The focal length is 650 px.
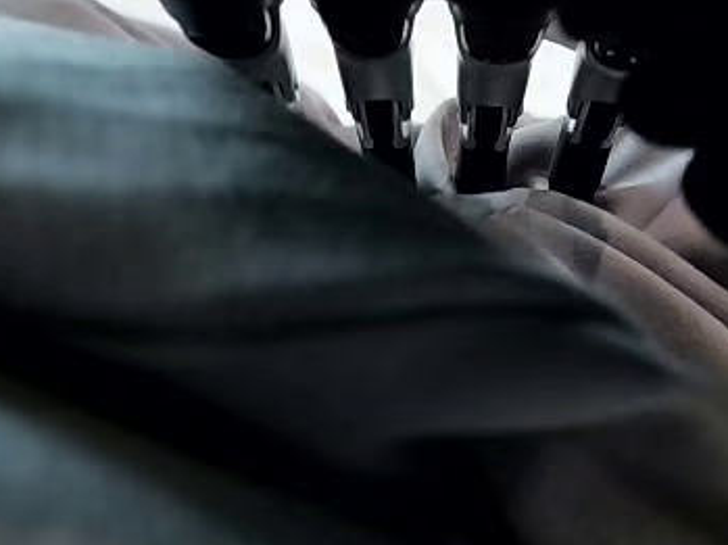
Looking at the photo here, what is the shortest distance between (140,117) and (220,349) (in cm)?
3.3

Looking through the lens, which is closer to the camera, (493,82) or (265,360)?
(265,360)

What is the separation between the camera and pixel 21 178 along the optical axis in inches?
3.62

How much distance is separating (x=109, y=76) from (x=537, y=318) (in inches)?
2.66

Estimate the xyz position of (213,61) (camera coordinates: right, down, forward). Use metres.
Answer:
(-0.021, -0.030, 0.105)

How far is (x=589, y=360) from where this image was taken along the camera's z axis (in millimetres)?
77

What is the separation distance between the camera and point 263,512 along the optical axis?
87 millimetres

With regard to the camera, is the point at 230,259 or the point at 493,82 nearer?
the point at 230,259

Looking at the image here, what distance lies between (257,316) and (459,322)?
0.082 ft

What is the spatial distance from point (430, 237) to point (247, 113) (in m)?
0.032

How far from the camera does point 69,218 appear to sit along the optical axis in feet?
0.293

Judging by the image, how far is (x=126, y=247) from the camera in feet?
0.288

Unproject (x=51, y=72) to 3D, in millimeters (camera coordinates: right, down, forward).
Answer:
(-41, -27, 102)

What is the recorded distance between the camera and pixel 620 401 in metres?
0.074

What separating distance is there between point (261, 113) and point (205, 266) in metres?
0.024

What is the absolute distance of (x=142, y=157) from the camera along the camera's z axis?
9.2 centimetres

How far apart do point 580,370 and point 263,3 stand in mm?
65

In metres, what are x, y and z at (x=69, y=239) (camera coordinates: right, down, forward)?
(-0.035, -0.004, 0.089)

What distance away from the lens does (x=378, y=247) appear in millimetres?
83

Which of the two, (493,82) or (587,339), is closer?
(587,339)

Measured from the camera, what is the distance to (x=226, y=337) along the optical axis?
0.087m
